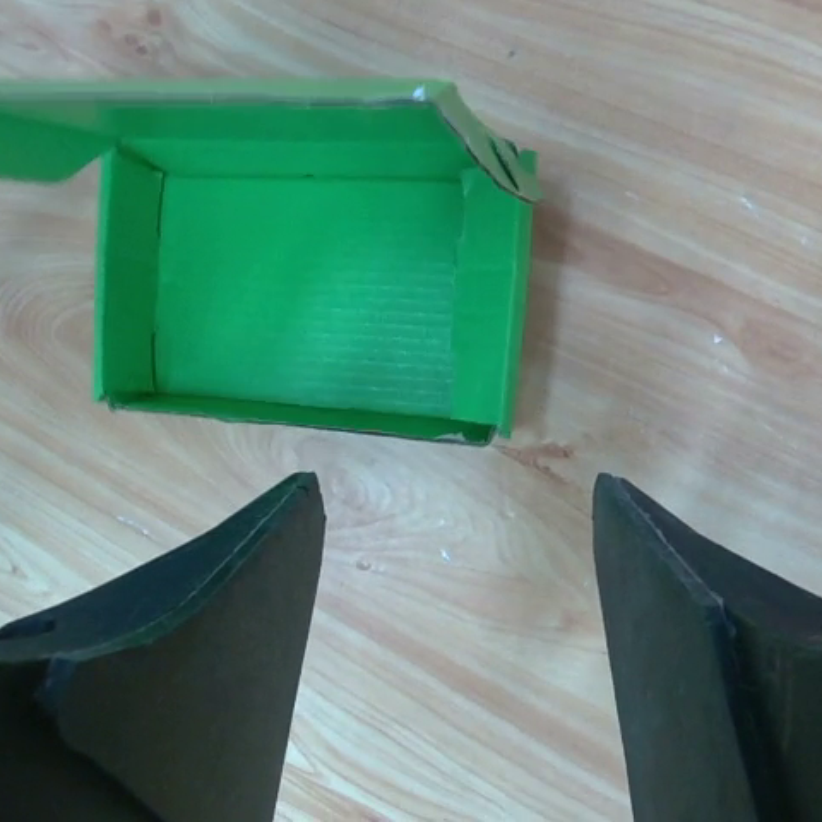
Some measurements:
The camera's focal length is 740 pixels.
Before grasping the green box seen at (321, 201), should you move the gripper right?
A: No
B: Yes
-> A
How far forward must the end effector still travel before its fingertips draw even with the green box?
A: 54.4cm
B: 12.0cm
C: 25.5cm
-> B
